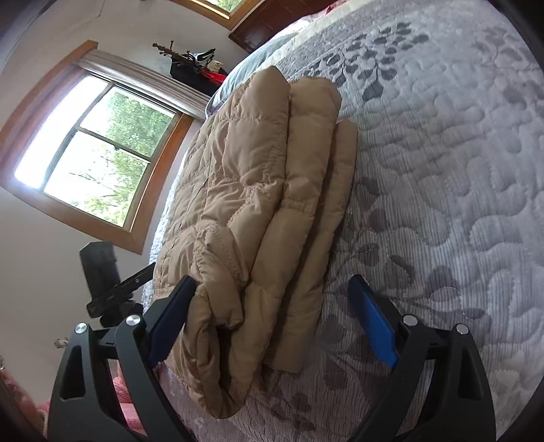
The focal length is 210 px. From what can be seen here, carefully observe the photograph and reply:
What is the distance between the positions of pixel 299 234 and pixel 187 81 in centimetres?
245.5

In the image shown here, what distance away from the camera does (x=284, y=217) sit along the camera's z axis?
4.66 inches

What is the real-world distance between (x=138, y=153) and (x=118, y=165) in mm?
224

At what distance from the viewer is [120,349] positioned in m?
0.050

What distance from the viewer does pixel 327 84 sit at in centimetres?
13.3

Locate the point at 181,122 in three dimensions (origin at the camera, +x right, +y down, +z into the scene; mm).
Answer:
(-920, -1016, 1782)

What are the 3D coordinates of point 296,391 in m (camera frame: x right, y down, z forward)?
(0.017, 0.120, 0.114)

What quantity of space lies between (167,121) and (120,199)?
0.992m

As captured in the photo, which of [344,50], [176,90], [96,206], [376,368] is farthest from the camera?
[176,90]

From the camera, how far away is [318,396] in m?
0.100

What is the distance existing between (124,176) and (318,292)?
1.926 m

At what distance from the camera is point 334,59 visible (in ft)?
0.690

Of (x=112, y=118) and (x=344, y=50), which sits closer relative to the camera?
(x=344, y=50)

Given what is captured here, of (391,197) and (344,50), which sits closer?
(391,197)

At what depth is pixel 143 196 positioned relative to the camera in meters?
1.450

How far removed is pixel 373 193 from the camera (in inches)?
4.89

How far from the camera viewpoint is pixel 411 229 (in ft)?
0.337

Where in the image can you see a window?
[92, 150]
